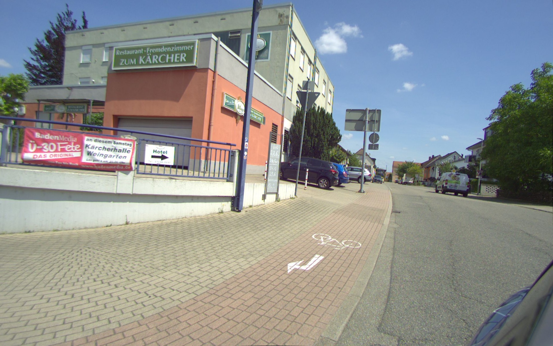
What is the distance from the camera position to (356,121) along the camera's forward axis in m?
17.0

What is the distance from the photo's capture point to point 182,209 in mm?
6637

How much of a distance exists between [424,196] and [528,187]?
14574 millimetres

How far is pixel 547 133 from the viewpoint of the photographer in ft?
65.3

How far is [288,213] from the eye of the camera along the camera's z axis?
24.3ft

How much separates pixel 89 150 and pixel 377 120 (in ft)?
48.5

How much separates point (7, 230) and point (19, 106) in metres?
22.4

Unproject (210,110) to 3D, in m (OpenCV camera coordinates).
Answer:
(-2.53, -2.31, 11.63)

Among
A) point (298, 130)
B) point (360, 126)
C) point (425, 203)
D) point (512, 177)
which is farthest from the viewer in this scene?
point (512, 177)

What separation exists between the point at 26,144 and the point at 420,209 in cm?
1230

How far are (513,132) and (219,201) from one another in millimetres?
23650

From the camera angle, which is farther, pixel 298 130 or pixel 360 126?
pixel 298 130

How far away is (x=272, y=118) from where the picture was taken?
58.5 feet

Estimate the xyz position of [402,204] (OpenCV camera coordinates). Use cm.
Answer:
(575, 150, 1267)

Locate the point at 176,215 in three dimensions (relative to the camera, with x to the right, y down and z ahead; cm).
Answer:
(-220, 101, 656)

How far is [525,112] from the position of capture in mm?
20449

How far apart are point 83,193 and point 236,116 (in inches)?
333

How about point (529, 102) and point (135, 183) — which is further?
point (529, 102)

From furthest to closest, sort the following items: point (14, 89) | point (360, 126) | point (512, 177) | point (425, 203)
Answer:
point (512, 177) > point (14, 89) > point (360, 126) > point (425, 203)

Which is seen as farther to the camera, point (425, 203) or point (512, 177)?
point (512, 177)

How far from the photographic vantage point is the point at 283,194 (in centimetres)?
901

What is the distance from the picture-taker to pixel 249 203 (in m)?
7.91

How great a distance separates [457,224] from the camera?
27.4ft
